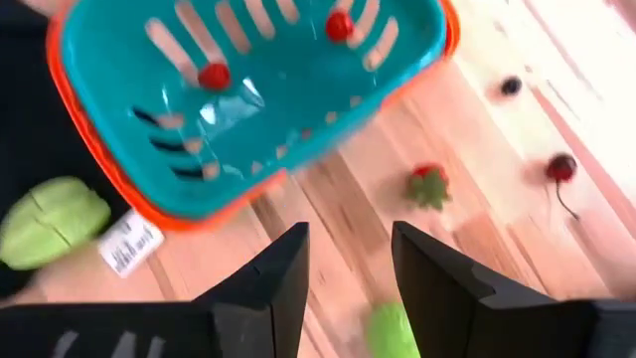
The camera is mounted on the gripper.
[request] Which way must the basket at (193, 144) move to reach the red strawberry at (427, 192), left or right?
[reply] right
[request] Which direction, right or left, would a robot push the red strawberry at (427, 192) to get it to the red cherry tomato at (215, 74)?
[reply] left
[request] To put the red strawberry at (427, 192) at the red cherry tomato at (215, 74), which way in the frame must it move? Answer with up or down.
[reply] up
